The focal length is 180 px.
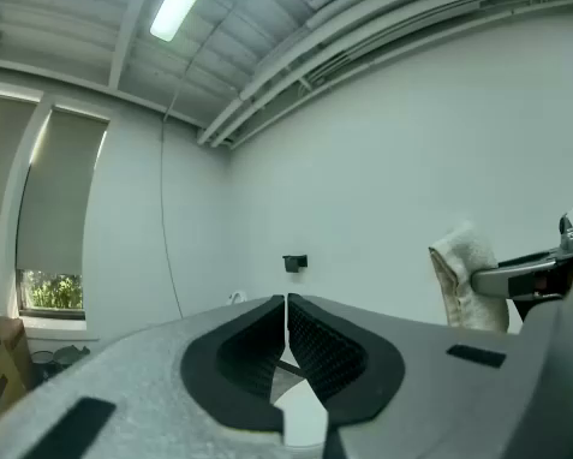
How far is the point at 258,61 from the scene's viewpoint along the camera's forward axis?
1.256 m

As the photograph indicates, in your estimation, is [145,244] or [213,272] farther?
[213,272]

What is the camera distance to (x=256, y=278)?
5.951 feet

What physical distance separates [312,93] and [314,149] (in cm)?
53.8

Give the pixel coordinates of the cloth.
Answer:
(458, 284)

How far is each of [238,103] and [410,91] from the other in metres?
1.449

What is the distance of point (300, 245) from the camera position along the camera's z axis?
149.8 centimetres

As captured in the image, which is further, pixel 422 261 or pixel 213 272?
pixel 213 272

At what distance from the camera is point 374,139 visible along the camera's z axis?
111.6cm

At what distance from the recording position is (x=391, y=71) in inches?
38.40

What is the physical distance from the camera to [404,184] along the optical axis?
1.009 m

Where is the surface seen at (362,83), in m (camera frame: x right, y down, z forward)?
(0.634, -1.164, 1.132)

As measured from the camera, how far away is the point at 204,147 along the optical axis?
202.4 centimetres

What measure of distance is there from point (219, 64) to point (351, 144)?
1466 millimetres

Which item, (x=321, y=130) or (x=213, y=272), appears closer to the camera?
(x=321, y=130)

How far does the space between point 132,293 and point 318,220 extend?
1.818 meters

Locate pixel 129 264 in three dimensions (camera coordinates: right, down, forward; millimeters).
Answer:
(-1453, 375, 1366)

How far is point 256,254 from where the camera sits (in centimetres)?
183.1
